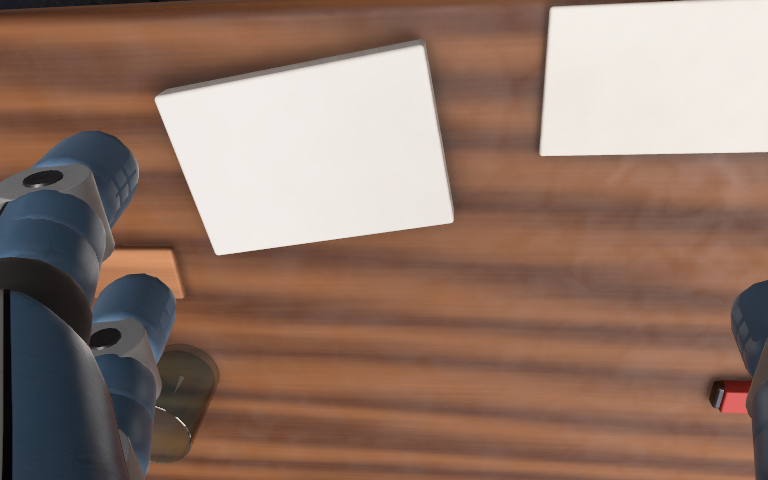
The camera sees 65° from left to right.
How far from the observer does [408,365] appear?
0.540 meters

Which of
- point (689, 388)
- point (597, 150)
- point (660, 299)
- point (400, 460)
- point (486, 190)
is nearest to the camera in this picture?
point (597, 150)

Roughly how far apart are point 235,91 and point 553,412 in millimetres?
391

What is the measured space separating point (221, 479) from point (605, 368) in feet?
1.350

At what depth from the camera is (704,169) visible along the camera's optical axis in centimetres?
42.5

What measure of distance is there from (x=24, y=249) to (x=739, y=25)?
415mm

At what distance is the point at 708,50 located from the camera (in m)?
0.380

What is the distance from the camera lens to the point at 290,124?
0.415 meters

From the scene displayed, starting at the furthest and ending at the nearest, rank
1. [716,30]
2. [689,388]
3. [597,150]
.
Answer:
[689,388]
[597,150]
[716,30]

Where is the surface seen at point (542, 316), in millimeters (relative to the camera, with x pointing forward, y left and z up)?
(500, -132, -64)

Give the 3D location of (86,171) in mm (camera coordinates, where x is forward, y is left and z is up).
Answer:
(111, 55, 13)

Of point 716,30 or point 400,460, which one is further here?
point 400,460

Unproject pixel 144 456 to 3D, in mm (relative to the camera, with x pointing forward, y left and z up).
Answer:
(109, 43, -39)

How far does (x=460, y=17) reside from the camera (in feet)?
1.282

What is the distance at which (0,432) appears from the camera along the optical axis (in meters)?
0.054

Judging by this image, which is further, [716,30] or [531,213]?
[531,213]

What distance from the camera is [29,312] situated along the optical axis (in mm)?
72

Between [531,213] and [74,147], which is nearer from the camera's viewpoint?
[74,147]

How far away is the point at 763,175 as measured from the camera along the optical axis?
42.3cm

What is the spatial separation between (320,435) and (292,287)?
0.176 metres

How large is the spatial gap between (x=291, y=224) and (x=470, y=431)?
274 mm

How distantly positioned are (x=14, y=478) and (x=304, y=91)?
14.69 inches

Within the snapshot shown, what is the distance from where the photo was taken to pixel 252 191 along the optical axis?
0.444 meters
